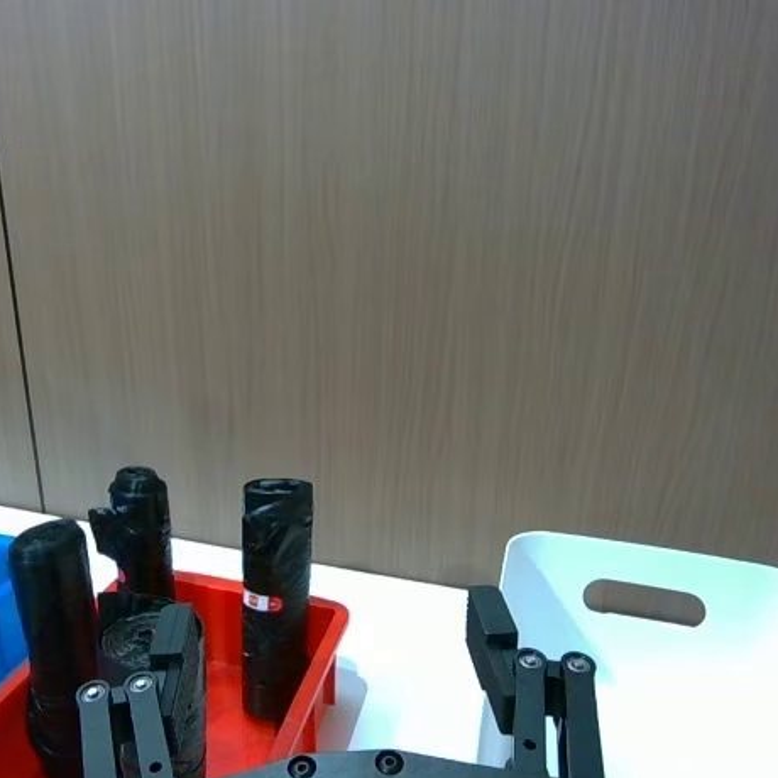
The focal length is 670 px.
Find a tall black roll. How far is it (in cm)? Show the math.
Pixel: (276, 523)
Edge pixels: (277, 479), (277, 719)
Size in pixels = 719 - 479 = 240 px
Physical size: about 16.2 cm
Distance from the camera = focal length * physical size / size in pixels = 670 * 16.2 / 240 = 45.2 cm
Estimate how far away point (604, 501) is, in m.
0.55
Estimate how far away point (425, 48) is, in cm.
49.0
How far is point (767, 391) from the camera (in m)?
0.49
